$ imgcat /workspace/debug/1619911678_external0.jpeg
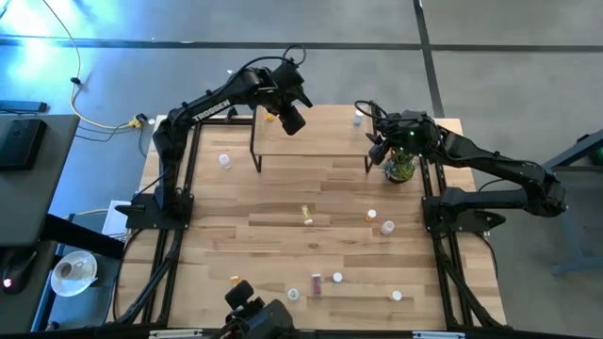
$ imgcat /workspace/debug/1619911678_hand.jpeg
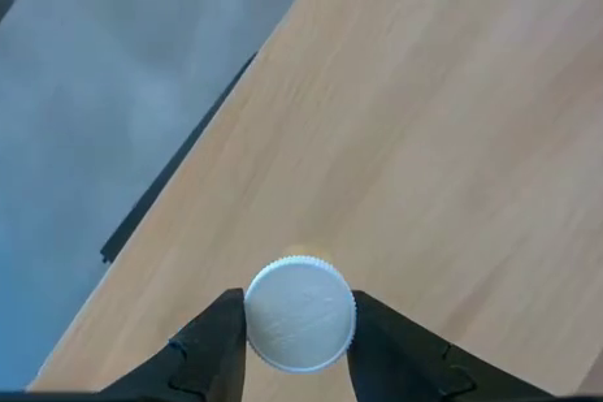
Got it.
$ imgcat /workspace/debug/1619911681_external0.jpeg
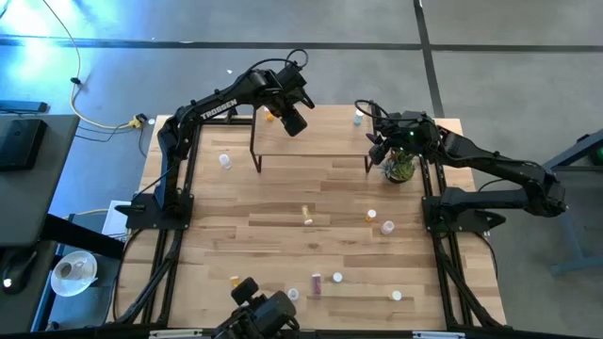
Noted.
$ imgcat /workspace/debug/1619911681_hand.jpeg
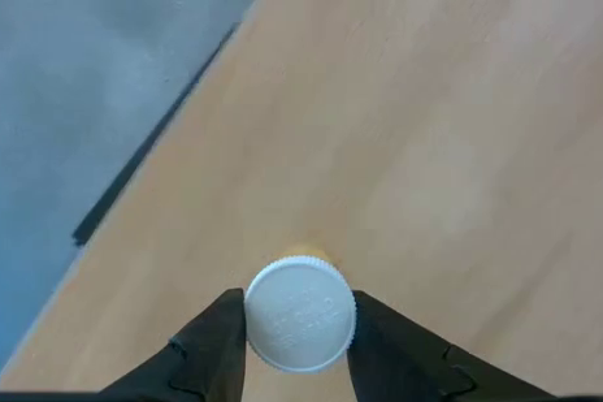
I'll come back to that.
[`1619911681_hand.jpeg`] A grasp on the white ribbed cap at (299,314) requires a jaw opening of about 26 mm.
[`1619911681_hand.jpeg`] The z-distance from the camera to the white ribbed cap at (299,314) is 96 mm.
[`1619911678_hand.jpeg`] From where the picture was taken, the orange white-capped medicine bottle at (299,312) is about 97 mm away.
